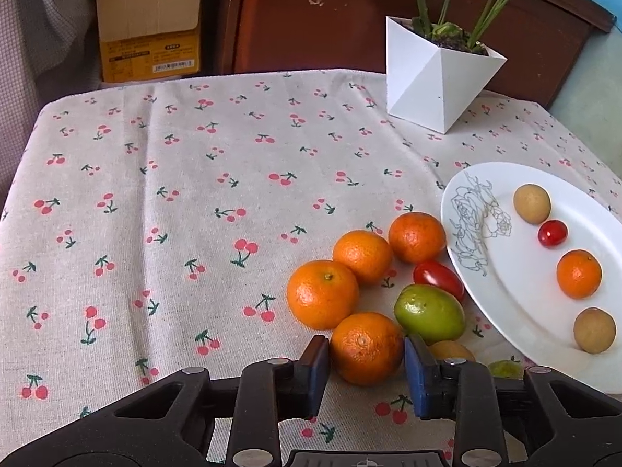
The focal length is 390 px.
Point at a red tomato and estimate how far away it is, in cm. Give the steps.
Location: (439, 280)
Edges: (415, 267), (464, 288)
Apparent size = √((464 − 415)² + (288 − 267)²) = 53 px
Physical size ≈ 2.9 cm
Depth = focal length × physical size / apparent size = 390 × 2.9 / 53 = 21.3 cm
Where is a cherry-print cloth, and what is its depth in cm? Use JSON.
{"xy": [169, 183], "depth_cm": 21.5}
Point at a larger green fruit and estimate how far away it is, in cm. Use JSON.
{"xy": [429, 314], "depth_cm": 17.8}
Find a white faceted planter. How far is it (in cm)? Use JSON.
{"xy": [435, 83], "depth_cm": 30.6}
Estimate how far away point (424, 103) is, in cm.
33.0
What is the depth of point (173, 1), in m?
0.33
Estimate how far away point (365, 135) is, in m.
0.31
